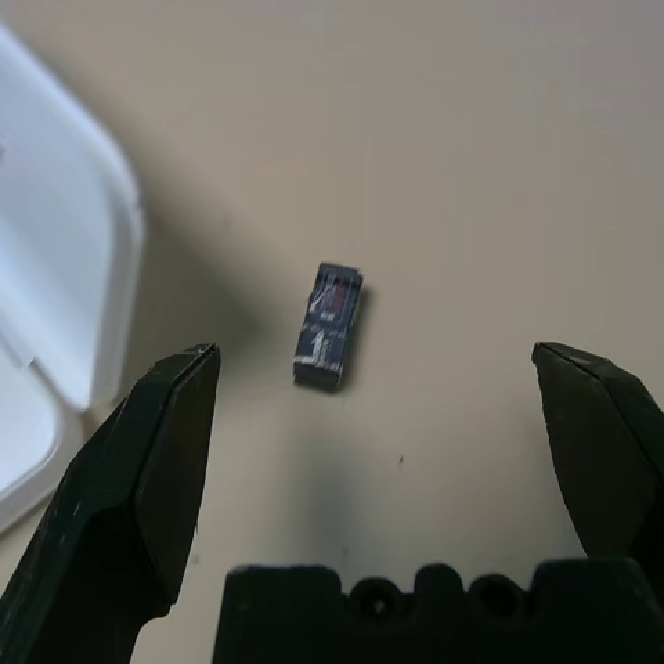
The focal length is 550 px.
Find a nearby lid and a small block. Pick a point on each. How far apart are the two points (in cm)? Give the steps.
Nearby lid: at (20, 168), depth ~ 14.8 cm
Small block: at (328, 327), depth ~ 17.9 cm
Difference in the image plane ~ 9.5 cm
Depth difference = 17.9 - 14.8 = 3.1 cm
Straight-line distance = sqrt(difference in the image plane**2 + depth difference**2) = sqrt(9.5**2 + 3.1**2) = 10.0 cm
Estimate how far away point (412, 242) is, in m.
0.211
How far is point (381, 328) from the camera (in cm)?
19.5
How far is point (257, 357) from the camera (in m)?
0.189
